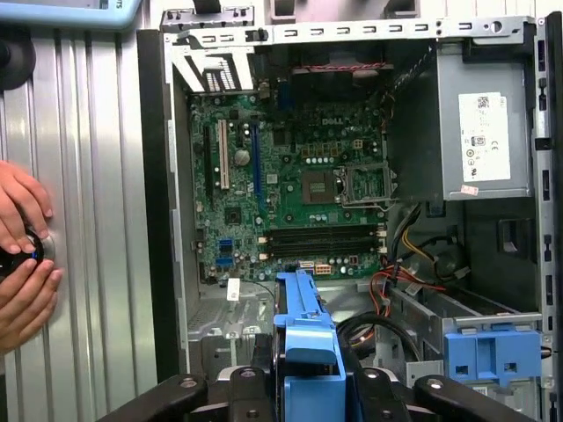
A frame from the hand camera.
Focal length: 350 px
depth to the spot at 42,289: 44 centimetres
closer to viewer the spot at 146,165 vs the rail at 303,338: the rail at 303,338
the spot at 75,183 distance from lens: 46 centimetres
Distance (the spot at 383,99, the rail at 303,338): 40 centimetres
